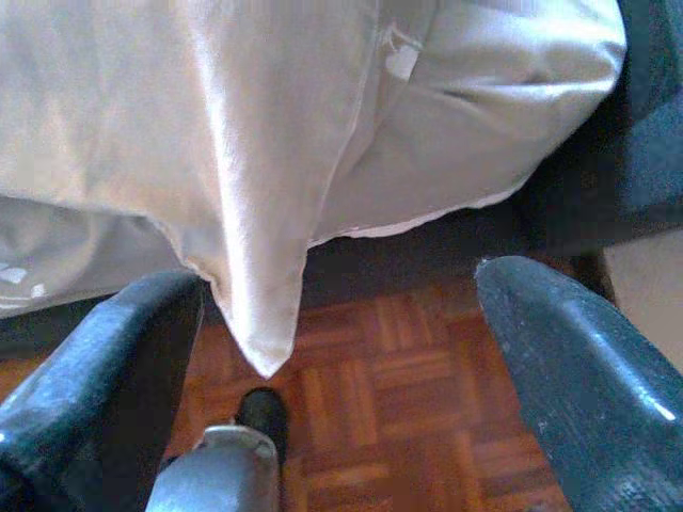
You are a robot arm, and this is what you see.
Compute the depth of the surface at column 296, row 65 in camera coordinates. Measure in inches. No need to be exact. 5 inches
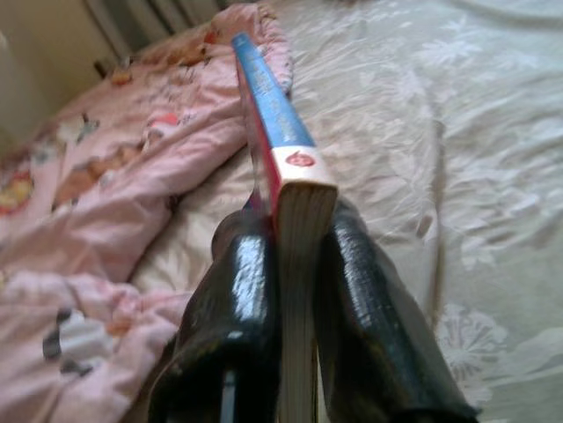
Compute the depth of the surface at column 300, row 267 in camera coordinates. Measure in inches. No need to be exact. 3 inches
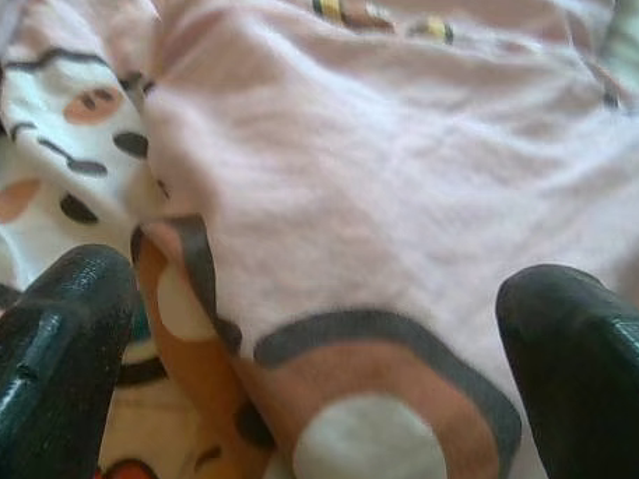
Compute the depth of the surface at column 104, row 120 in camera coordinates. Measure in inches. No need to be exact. 11 inches
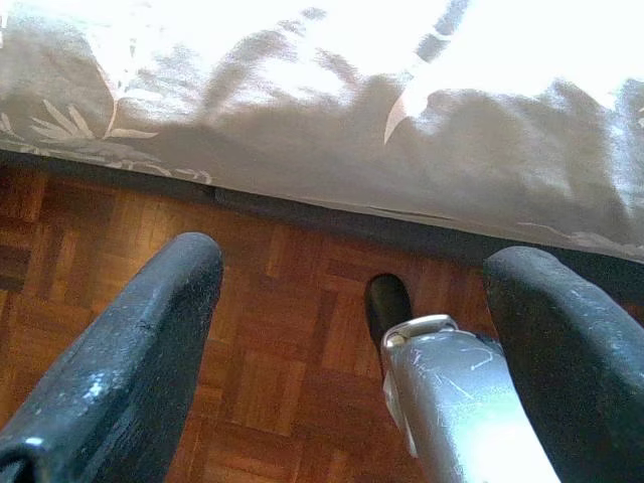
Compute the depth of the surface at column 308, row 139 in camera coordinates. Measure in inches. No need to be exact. 10 inches
